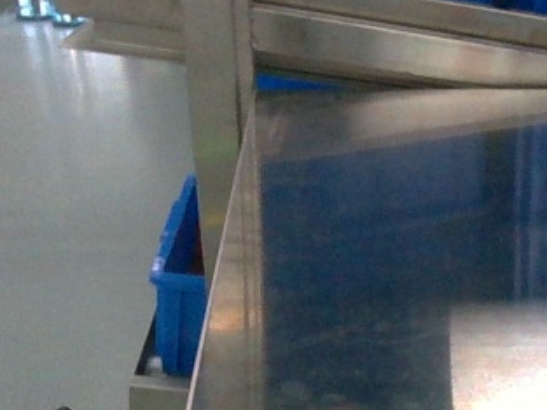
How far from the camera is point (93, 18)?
0.731m

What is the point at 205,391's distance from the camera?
29.1 cm

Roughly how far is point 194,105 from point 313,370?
17.77 inches

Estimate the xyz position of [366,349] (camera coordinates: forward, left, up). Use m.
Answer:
(0.313, -0.042, -0.066)

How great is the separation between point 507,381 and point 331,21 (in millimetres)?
477

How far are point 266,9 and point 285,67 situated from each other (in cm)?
6.6

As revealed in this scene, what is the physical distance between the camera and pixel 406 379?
0.961 ft

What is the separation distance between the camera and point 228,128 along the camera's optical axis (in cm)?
71.9

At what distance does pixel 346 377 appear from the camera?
11.65 inches

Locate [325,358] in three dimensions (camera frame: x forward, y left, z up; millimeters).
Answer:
(309, -23, -69)

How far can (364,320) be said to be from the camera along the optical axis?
1.105 feet

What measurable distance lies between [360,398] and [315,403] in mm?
19

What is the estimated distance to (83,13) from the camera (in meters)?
0.726

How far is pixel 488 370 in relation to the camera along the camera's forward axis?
29.6 centimetres

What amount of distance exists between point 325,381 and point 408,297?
0.267ft

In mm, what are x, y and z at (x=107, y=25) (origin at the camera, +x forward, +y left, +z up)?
(747, 167, 180)

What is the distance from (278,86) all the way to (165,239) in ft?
1.197

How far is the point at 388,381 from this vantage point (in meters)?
0.292
